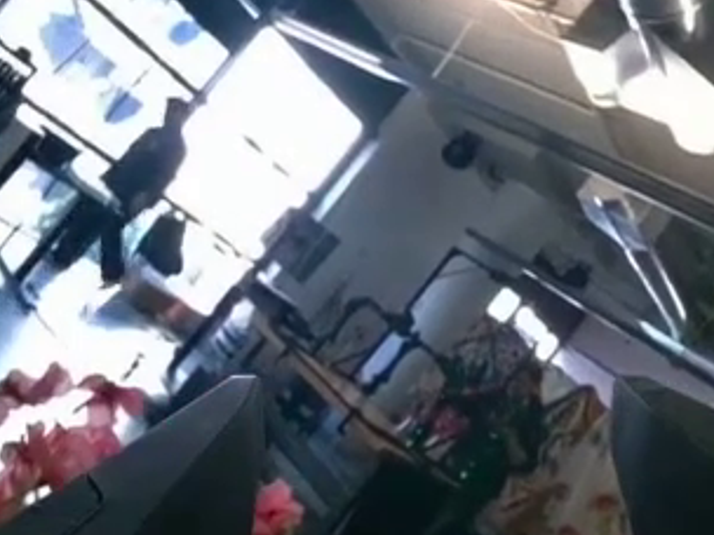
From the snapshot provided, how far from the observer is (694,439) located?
0.267 feet

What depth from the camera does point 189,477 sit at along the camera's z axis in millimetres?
75

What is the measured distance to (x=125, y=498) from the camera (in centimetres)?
6.9

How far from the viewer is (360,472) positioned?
10.900ft

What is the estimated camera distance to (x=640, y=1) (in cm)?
265.2
